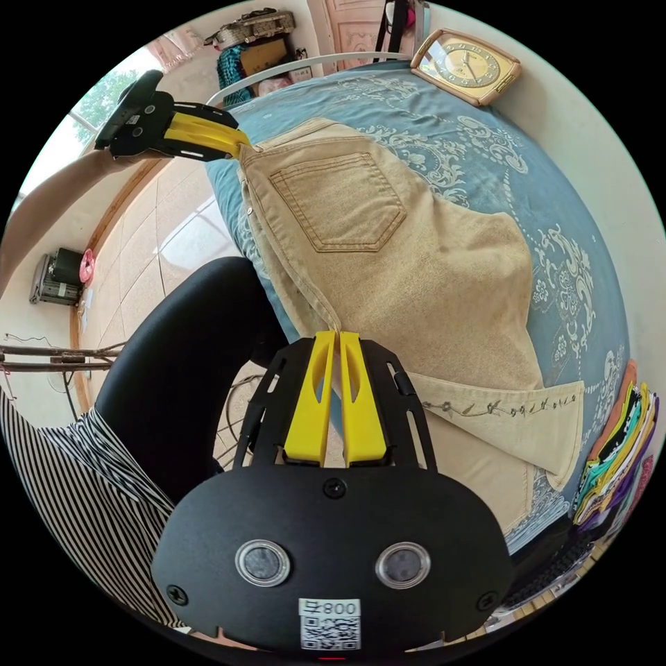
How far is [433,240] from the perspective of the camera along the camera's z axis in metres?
0.219

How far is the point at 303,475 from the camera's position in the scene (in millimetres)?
47

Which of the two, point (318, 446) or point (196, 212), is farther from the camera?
point (196, 212)

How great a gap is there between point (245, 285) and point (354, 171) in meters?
0.245

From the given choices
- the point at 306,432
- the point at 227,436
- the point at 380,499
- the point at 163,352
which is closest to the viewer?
the point at 380,499

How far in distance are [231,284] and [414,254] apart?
261mm

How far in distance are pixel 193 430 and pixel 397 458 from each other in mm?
302

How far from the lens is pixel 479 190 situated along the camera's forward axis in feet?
0.811

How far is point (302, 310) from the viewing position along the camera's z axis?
0.240 meters

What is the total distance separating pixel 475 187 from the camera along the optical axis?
9.76 inches

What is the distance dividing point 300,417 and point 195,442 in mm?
281

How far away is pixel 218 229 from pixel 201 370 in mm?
1223

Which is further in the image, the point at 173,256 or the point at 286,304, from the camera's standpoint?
the point at 173,256

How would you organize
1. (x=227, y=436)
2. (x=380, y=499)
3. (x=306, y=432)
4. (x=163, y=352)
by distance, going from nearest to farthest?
(x=380, y=499) → (x=306, y=432) → (x=163, y=352) → (x=227, y=436)

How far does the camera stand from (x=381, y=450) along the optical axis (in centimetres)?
6.0

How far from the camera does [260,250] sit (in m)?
0.245

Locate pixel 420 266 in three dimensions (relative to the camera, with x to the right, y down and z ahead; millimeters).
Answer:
(102, -87, 213)

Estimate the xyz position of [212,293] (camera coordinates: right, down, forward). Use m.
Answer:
(-0.180, -0.067, 0.248)

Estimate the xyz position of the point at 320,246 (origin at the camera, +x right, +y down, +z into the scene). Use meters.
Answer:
(-0.020, -0.115, 0.228)

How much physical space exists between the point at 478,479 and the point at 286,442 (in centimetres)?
35.7

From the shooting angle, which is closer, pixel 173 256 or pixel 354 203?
pixel 354 203

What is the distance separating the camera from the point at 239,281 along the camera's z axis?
0.270 m

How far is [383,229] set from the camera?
8.92 inches
